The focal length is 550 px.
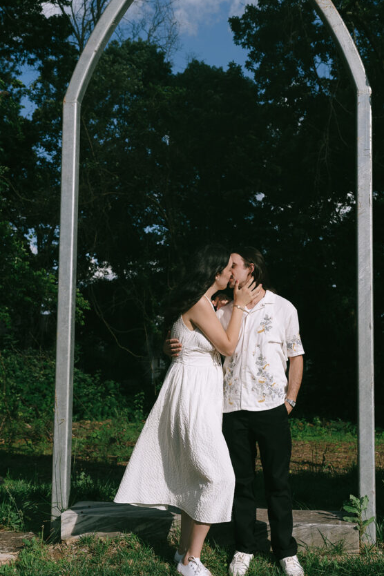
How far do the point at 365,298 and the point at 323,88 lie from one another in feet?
32.2

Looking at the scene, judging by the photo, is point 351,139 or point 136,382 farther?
point 136,382

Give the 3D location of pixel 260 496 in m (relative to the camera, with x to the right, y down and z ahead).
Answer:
(0.62, 1.89, 4.89)

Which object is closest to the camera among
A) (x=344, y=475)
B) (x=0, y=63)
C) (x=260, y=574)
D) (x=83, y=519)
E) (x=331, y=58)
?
(x=260, y=574)

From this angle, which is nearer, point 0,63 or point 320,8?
point 320,8

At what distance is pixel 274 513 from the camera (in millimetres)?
2999

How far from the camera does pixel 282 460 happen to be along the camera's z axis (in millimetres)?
3043

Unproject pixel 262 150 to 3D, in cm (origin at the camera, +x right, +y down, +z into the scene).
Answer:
(180, -350, 1410)

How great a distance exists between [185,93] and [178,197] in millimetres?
3066

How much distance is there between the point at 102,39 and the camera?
12.1 feet

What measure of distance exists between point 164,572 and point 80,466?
384 centimetres

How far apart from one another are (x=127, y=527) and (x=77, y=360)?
7777 mm

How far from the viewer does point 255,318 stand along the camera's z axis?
321 centimetres

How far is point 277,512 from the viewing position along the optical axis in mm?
2993

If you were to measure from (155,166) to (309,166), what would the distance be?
4023 mm

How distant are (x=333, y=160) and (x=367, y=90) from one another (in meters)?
8.97

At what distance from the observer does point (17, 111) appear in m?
11.9

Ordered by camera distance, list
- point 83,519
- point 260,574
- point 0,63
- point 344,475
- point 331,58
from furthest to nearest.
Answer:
1. point 0,63
2. point 331,58
3. point 344,475
4. point 83,519
5. point 260,574

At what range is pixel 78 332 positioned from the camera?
1572cm

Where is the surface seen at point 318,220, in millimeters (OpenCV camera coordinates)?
(2839, -1505, 12265)

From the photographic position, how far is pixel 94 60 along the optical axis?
372cm

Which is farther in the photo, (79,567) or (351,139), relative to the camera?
(351,139)

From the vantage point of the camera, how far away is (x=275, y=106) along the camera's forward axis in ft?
46.3
